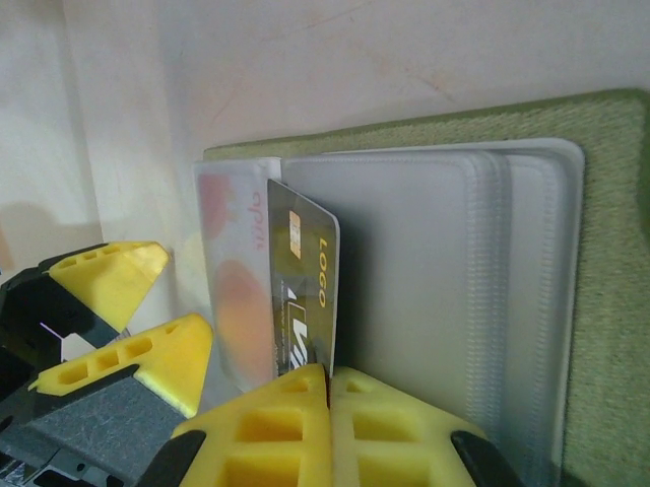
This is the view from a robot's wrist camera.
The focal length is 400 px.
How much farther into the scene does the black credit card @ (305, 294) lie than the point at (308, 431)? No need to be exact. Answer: Approximately 45 mm
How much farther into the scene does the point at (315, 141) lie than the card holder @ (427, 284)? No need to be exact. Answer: Approximately 31 mm
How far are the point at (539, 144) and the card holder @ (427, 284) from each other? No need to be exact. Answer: Approximately 31 mm
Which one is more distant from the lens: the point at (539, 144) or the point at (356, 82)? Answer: The point at (356, 82)
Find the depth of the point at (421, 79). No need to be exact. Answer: Approximately 77 mm
